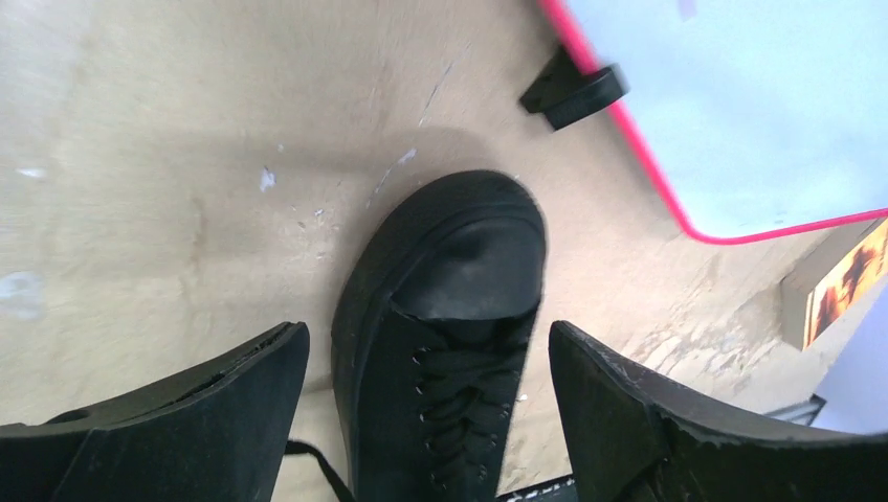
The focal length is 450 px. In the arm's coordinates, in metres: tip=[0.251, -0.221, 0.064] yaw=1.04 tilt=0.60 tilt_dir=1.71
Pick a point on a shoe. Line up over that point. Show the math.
Shoe: pixel (439, 302)
Where the gripper would land: (401, 299)
Gap right in the picture: about 0.014 m
Gap up in the picture: about -0.004 m
Picture right, in the arm's axes = (cos(yaw), sin(yaw)) = (cos(1.04), sin(1.04)) = (0.506, 0.862)
Picture up, in the arm's axes = (-sin(yaw), cos(yaw)) = (-0.862, 0.506)
Move = gap right * picture right + gap up * picture up = 0.014 * (0.506, 0.862) + (-0.004) * (-0.862, 0.506) = (0.011, 0.010) m
Goal = tip + move = (0.251, -0.221) + (0.011, 0.010) = (0.262, -0.211) m
Distance to move = sqrt(0.011^2 + 0.010^2) = 0.015 m
Lined up to begin with (within 0.02 m)? 0.015 < 0.02, so yes
